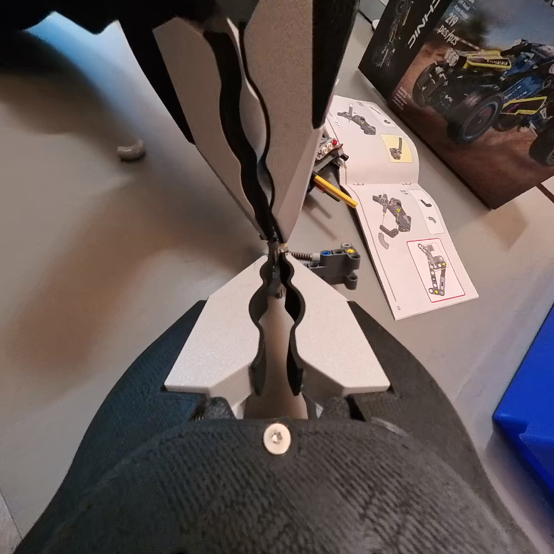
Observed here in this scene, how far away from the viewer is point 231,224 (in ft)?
0.585

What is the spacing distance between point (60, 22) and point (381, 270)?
0.359 meters

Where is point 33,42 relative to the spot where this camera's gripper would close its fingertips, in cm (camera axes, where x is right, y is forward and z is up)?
(-20.0, 3.8, 17.9)

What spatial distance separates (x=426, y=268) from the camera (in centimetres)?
21.3

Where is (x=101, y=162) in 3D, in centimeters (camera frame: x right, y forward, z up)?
(-12.7, 16.8, 8.3)

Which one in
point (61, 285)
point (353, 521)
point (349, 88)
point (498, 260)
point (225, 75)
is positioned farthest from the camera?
point (349, 88)

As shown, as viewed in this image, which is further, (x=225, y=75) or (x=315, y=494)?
(x=225, y=75)

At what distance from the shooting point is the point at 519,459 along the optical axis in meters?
0.168

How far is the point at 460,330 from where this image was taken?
19.8cm

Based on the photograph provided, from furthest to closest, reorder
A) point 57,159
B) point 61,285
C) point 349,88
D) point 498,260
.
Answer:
point 349,88
point 498,260
point 57,159
point 61,285

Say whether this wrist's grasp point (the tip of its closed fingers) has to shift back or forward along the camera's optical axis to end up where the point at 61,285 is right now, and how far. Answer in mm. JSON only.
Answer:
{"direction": "back", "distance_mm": 20}

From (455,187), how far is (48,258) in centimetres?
38.7

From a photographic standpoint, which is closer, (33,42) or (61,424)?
(61,424)

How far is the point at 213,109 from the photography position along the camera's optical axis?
0.101 meters

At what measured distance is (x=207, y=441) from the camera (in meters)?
0.049

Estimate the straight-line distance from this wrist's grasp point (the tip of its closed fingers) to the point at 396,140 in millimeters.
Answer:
212

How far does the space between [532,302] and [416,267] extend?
5.52 inches

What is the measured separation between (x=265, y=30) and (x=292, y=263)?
0.289ft

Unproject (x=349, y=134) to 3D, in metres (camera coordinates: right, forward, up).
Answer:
(0.074, 0.238, 0.146)

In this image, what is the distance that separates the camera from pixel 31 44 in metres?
0.190

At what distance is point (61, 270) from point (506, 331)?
1.143ft

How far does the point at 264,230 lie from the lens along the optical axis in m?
0.141

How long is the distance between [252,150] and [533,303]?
0.310m

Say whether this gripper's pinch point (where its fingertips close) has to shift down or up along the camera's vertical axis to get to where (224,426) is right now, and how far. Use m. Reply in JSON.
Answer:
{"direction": "down", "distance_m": 0.048}

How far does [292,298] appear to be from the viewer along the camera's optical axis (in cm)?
10.3

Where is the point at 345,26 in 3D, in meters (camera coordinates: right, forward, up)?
(0.022, 0.073, 0.078)

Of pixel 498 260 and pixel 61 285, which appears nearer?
pixel 61 285
